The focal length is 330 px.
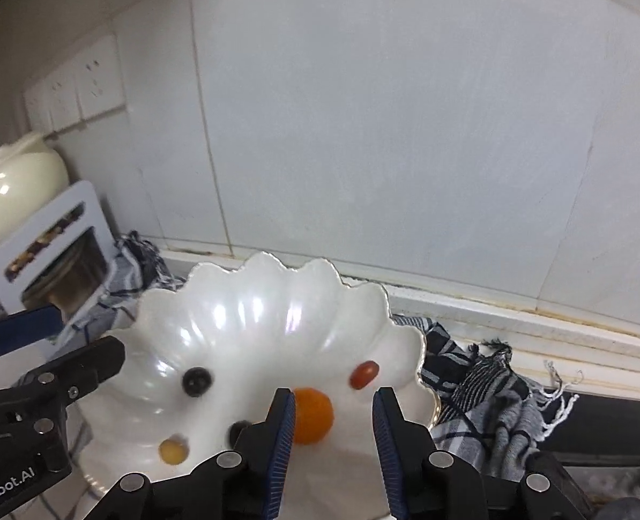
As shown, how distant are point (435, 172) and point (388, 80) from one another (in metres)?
0.083

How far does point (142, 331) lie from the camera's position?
0.275 m

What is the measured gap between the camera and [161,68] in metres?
0.256

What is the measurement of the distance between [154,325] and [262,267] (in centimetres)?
12.2

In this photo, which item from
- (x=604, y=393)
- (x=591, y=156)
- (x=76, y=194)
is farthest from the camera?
(x=76, y=194)

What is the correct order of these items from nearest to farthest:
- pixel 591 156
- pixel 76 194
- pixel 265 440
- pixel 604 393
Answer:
pixel 265 440
pixel 591 156
pixel 604 393
pixel 76 194

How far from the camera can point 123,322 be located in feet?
1.123

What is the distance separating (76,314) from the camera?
341mm

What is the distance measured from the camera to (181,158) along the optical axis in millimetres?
315

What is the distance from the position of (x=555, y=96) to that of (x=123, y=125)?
414 mm

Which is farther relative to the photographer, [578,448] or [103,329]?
[103,329]

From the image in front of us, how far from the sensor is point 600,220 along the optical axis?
208 millimetres

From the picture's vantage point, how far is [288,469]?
0.694 ft

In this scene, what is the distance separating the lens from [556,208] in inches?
8.75

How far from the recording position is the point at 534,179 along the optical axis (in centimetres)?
21.8

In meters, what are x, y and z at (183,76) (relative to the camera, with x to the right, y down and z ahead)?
(-0.127, -0.177, 0.258)

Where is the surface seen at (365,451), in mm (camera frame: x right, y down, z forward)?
(33, 141, 214)

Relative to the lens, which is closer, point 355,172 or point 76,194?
point 355,172

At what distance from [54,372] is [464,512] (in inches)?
5.37

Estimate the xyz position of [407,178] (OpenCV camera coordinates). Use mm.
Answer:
(70, -68, 260)

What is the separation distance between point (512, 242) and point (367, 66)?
188mm

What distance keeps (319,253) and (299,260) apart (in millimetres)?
26

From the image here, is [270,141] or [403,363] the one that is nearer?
[403,363]
